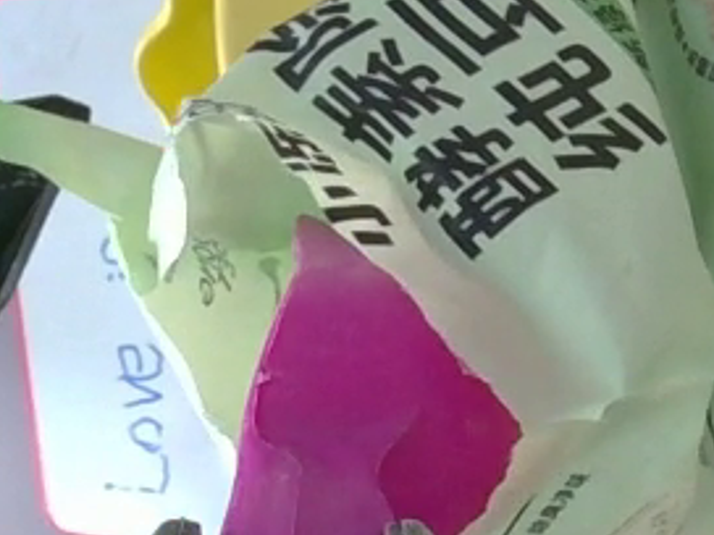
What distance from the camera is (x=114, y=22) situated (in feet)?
2.628

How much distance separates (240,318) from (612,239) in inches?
2.90

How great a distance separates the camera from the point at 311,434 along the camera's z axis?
166 millimetres

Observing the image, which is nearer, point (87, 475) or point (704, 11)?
point (704, 11)

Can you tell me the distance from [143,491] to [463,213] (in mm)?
700

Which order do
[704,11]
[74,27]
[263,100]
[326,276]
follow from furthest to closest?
[74,27] → [704,11] → [263,100] → [326,276]

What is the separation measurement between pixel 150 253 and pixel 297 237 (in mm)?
54

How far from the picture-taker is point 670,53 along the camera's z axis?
0.915ft

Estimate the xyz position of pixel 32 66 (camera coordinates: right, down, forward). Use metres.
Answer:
(-0.234, -0.142, 0.832)

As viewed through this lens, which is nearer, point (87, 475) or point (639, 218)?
point (639, 218)

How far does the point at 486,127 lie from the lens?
0.212m

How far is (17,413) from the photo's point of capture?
933 mm

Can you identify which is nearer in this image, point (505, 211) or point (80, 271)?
point (505, 211)

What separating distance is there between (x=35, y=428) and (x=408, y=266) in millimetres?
758

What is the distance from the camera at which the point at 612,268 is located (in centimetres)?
20.0

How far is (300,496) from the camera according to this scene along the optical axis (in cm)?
14.4

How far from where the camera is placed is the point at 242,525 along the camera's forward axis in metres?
0.137

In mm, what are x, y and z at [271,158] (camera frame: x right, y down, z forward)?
(-16, -20, 219)

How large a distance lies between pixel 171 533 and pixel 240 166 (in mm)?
103

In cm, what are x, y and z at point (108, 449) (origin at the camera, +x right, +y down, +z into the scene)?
(-19.2, 14.0, 86.0)

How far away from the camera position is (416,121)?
21.2 centimetres

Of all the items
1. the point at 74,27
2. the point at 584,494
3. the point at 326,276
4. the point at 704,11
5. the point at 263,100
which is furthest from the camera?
the point at 74,27

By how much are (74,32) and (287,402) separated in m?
0.695
